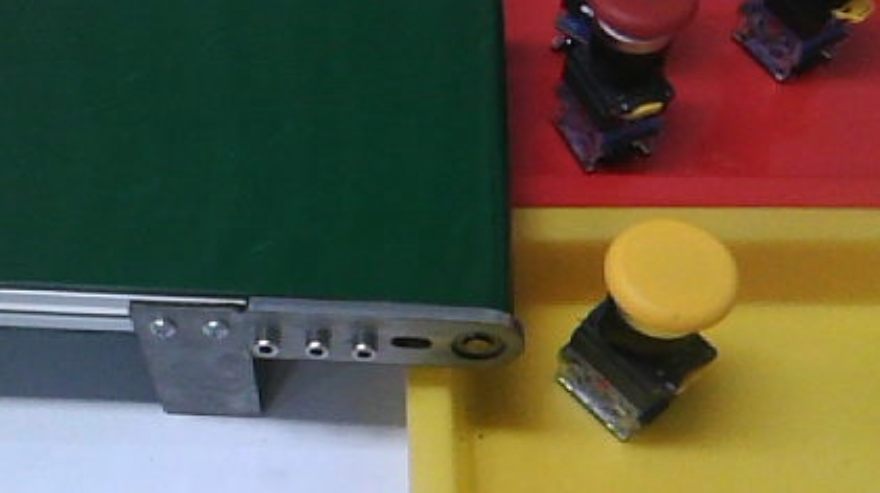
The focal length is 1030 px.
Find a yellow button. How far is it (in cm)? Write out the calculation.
Position in the image: (669, 276)
Endpoints: (607, 277), (736, 277)
Apparent size = 736 - 607 = 129 px
Physical size ≈ 3.6 cm
Distance = focal length * physical size / apparent size = 1030 * 3.6 / 129 = 28.7 cm
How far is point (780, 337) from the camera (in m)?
0.371
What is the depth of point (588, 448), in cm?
34.9
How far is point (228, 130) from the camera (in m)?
0.325
